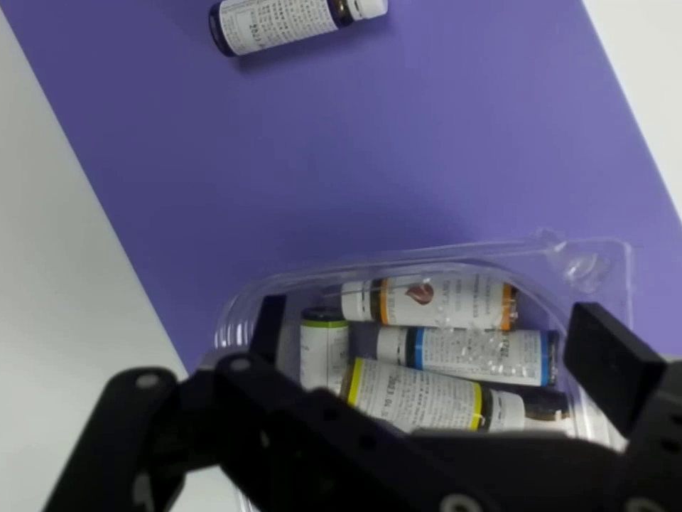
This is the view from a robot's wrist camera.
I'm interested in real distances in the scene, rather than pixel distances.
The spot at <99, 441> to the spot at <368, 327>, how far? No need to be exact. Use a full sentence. Measured in 3D, the distance from the spot at <99, 441> to the spot at <368, 327> is 166 mm.
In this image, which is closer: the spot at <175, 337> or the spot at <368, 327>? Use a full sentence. Looking at the spot at <175, 337> and the spot at <368, 327>, what sits nearer the lens is the spot at <368, 327>.
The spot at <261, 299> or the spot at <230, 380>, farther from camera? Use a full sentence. Of the spot at <261, 299> and the spot at <230, 380>, the one with the larger depth is the spot at <261, 299>.
